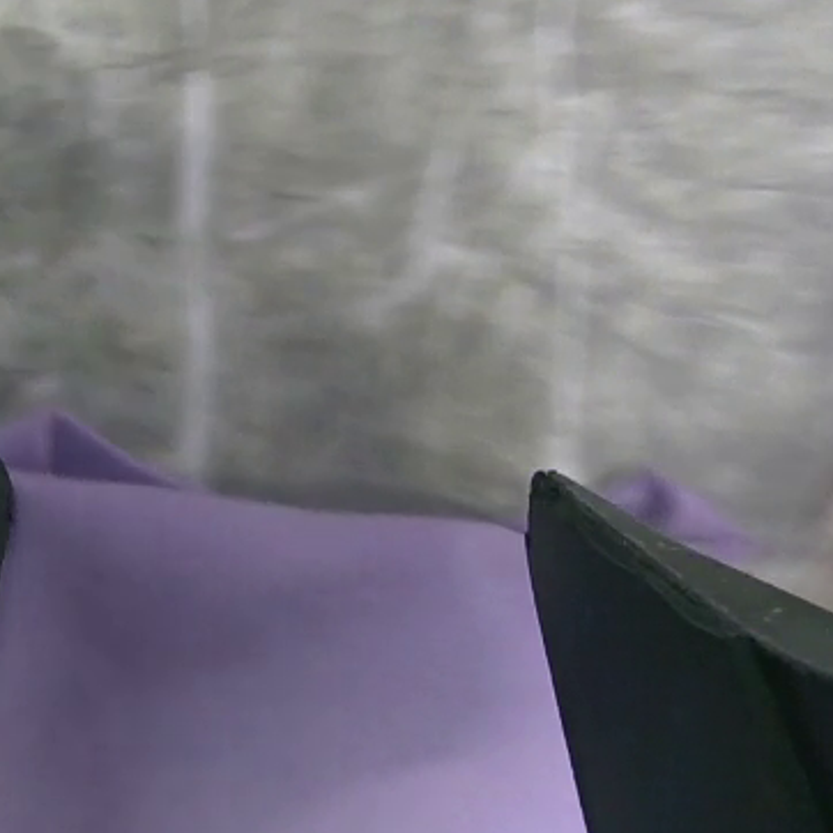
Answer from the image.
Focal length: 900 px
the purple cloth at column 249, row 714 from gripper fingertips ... 0.06 m
